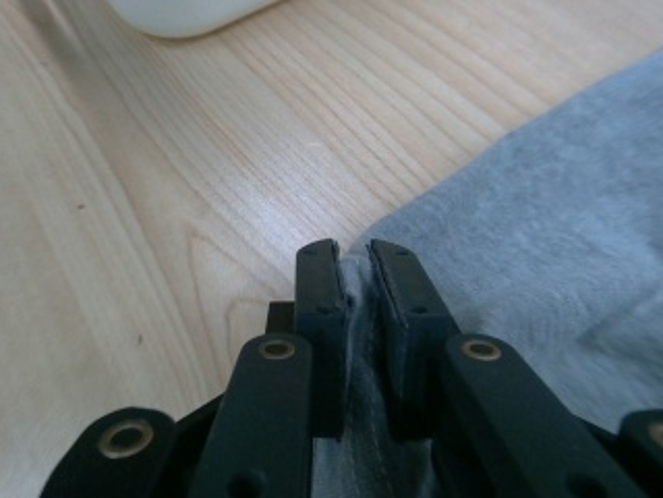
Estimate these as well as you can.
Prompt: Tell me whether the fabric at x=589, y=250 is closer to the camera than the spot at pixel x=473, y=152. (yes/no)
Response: yes

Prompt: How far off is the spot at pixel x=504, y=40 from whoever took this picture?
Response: roughly 0.19 m

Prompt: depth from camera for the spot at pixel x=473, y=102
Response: roughly 0.17 m

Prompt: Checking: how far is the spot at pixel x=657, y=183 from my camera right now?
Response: roughly 0.13 m

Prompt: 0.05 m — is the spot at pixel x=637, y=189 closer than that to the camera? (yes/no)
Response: no

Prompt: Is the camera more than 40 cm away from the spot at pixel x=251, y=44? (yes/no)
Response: no

